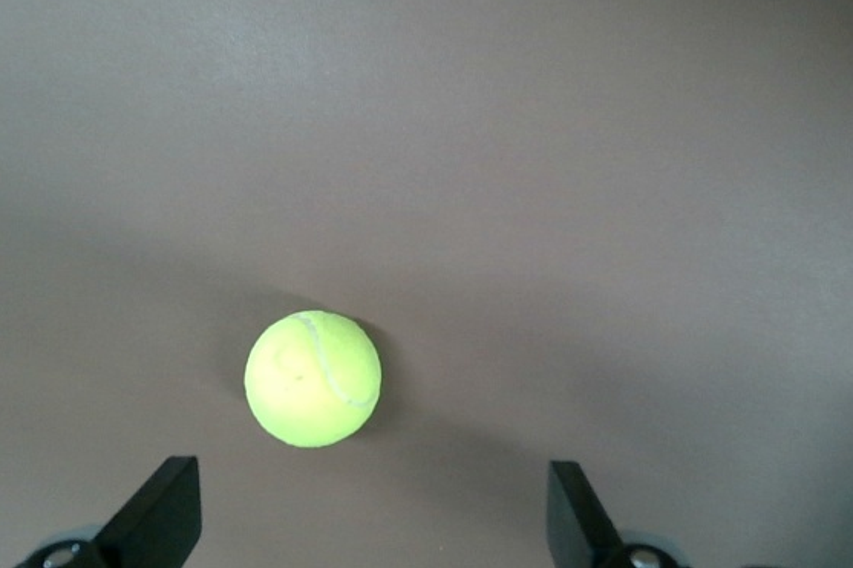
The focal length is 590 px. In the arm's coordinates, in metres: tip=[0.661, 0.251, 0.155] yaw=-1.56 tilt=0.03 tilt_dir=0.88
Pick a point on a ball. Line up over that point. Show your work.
Ball: at (311, 378)
Where the gripper would land: (401, 342)
Error right in the image ≈ -0.037 m
Error up in the image ≈ -0.002 m
Image right, in the arm's axes = (cos(yaw), sin(yaw)) = (cos(-1.56), sin(-1.56)) = (0.011, -1.000)
Image up, in the arm's axes = (-sin(yaw), cos(yaw)) = (1.000, 0.011)
Move = error right × image right + error up × image up = -0.037 × (0.011, -1.000) + (-0.002) × (1.000, 0.011) = (-0.002, 0.037) m
Goal = tip + move = (0.661, 0.251) + (-0.002, 0.037) = (0.659, 0.288) m
Distance to move = √((-0.002)² + 0.037²) = 0.037 m
Lined up before moving (within 0.02 m)? 0.037 ≥ 0.02, so no
